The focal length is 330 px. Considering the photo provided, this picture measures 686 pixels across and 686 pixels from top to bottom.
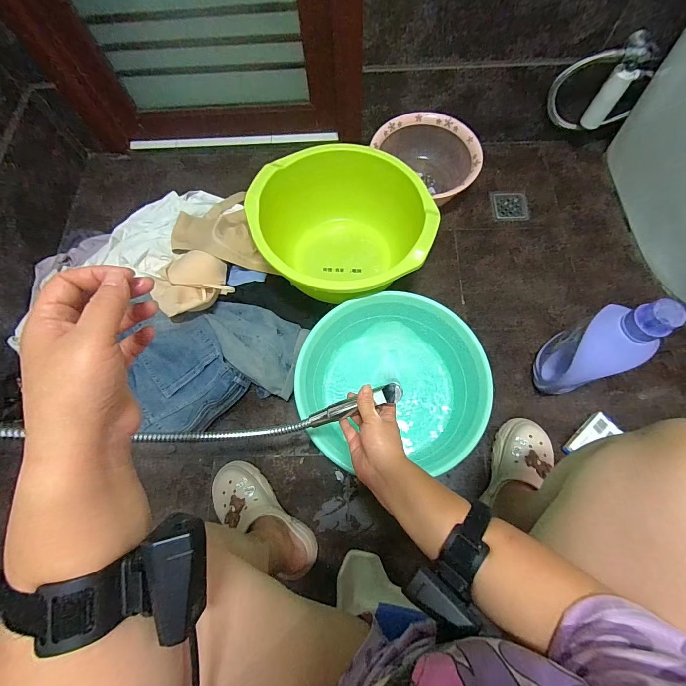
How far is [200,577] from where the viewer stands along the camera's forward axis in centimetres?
22.2

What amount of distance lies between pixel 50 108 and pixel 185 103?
0.36 metres

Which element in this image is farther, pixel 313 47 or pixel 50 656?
pixel 313 47

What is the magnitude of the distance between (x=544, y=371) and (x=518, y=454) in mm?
194

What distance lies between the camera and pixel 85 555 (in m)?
0.19

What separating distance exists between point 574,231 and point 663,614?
0.92 m

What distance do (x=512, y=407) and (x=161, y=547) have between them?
0.77m

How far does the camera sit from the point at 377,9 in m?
0.72

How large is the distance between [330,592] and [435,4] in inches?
48.56

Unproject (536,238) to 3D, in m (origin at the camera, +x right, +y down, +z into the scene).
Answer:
(0.534, -0.288, 0.924)

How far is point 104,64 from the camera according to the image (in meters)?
0.89

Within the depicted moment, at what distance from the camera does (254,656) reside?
0.965ft

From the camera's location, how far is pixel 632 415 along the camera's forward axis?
2.536ft

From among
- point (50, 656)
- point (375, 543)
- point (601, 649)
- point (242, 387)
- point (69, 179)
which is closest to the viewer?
point (50, 656)

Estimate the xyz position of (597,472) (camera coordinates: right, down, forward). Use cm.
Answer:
(25.5, 12.9, 33.5)

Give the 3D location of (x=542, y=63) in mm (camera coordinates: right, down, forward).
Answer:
(491, -690, 824)

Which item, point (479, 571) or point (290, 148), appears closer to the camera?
point (479, 571)

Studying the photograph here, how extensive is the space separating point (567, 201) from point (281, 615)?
1185 millimetres

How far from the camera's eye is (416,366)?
0.80 metres

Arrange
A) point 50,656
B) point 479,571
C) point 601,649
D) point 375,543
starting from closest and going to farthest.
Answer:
point 50,656
point 601,649
point 479,571
point 375,543

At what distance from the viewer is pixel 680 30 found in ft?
2.34

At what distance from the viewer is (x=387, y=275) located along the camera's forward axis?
2.334 ft
